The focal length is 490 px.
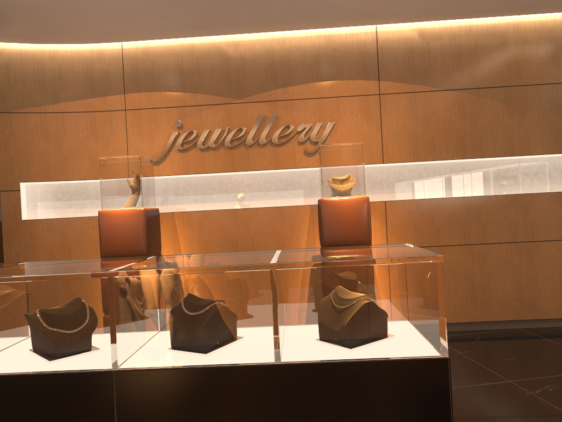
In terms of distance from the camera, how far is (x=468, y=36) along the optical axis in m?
5.21

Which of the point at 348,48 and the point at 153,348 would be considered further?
the point at 348,48

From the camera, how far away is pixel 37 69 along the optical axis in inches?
207

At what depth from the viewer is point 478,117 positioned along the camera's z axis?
5.21 meters

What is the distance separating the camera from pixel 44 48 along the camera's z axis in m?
5.29

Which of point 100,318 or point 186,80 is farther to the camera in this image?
point 186,80

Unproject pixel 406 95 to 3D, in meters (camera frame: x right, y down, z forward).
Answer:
(1.35, -1.24, 5.24)

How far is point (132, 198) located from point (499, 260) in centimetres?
384

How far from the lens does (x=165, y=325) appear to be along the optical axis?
183cm

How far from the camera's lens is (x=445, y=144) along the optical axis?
522 centimetres

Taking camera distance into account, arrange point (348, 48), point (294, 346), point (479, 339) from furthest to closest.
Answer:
point (348, 48)
point (479, 339)
point (294, 346)

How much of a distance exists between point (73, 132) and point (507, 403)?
15.9 ft

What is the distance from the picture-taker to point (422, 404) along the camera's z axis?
1785 mm

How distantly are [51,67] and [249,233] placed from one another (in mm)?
2805

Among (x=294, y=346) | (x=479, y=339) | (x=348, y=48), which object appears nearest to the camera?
(x=294, y=346)

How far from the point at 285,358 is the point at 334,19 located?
403 centimetres

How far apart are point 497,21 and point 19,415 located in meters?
5.47

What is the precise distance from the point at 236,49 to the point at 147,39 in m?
0.95

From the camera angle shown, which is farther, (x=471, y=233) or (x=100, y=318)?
(x=471, y=233)

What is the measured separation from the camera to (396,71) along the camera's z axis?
524 cm

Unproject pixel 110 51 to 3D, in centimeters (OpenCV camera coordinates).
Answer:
(-188, -176, 536)

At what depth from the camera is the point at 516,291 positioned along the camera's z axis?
5.20 m

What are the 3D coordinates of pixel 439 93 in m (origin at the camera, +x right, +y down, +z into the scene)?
(1.70, -1.26, 5.22)
